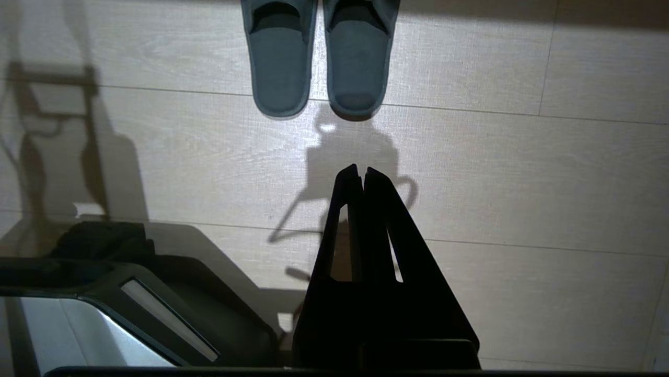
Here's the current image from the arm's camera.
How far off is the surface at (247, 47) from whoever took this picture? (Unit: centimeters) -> 47.7 centimeters
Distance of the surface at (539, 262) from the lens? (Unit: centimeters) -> 52.9 centimeters
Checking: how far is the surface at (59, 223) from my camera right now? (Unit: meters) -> 0.526 meters
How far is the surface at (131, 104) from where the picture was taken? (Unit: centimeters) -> 49.3 centimeters
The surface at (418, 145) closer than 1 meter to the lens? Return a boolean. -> true
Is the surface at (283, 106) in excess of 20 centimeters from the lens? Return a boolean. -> true
